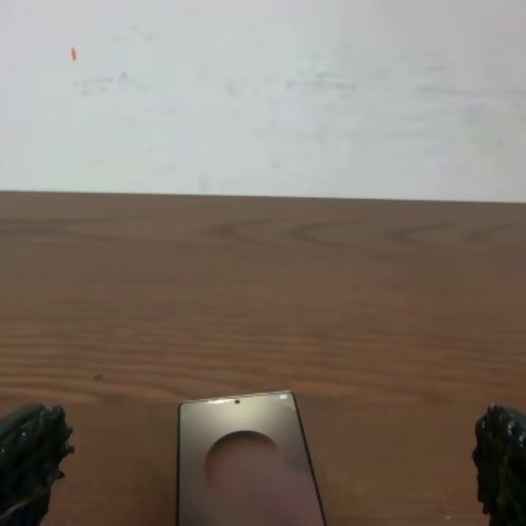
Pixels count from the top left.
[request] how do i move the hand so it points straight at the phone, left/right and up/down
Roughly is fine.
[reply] Left by 0.01 meters; down by 0.15 meters
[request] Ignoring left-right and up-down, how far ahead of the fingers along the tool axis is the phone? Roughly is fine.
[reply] About 0.11 meters
